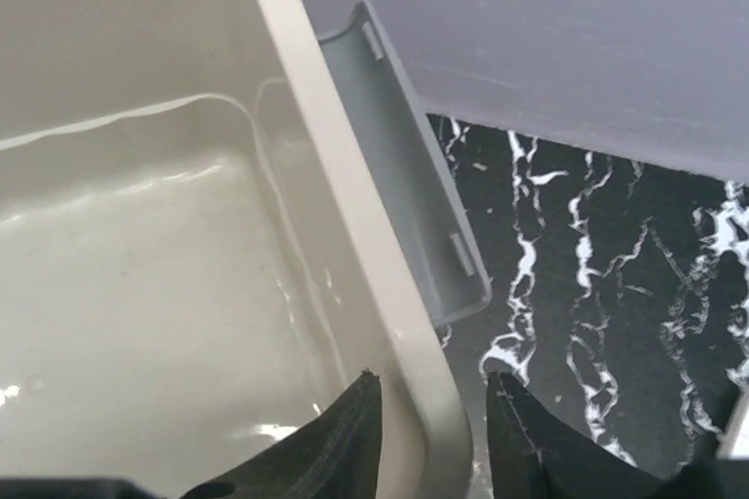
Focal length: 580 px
left shift needed to align gripper with the beige bin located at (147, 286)?
=> Yep
Along the approach direction, how far must the gripper still advance to reach the beige bin? (in millimeters) A rough figure will do.
=> 100 mm
